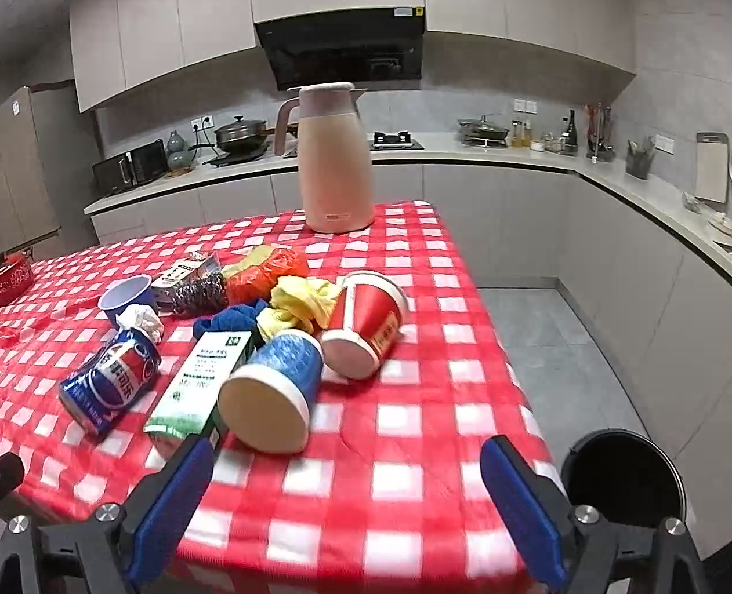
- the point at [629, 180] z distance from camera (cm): 145.3
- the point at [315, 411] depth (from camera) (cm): 27.8
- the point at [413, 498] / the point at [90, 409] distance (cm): 27.7
